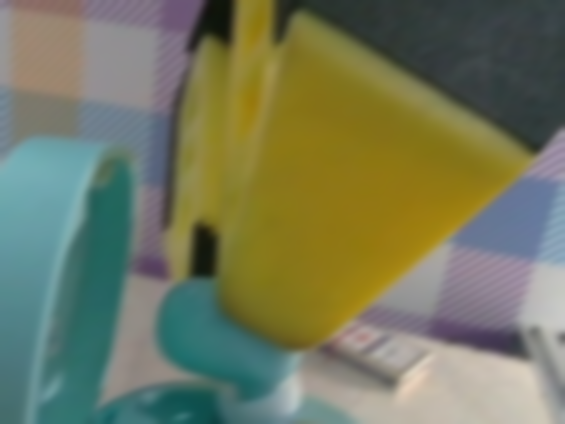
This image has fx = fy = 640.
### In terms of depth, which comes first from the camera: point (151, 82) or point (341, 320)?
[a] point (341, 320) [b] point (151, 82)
[a]

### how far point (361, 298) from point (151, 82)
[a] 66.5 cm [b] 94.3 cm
[a]

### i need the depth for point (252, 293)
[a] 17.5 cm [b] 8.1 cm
[b]

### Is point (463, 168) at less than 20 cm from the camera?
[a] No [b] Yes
[b]

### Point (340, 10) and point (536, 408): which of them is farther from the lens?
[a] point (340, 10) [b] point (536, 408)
[b]

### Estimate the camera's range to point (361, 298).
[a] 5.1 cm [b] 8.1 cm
[b]

